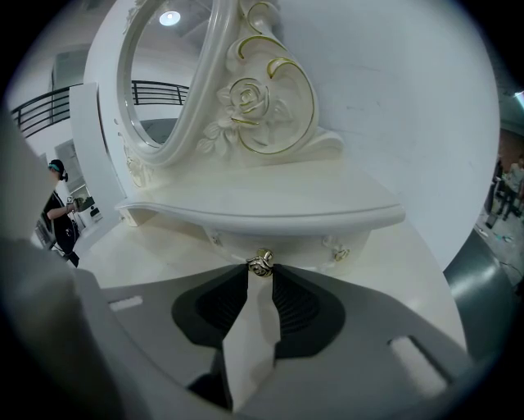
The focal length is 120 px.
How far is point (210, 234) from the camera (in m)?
0.142
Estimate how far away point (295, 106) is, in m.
0.127
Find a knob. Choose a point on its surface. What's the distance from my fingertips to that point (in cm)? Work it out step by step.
Where the fingertips would meet: pixel (255, 265), depth ≈ 10.7 cm
Knob: pixel (262, 264), depth ≈ 10.3 cm
Forward = object depth - fingertip depth = 10.3 - 10.7 = -0.4 cm
Right of the fingertips ≈ 0.6 cm
Down from the fingertips ≈ -0.2 cm
Total distance = sqrt(forward^2 + right^2 + down^2) = sqrt((-0.4)^2 + 0.6^2 + (-0.2)^2) = 0.7 cm
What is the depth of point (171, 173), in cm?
26.9
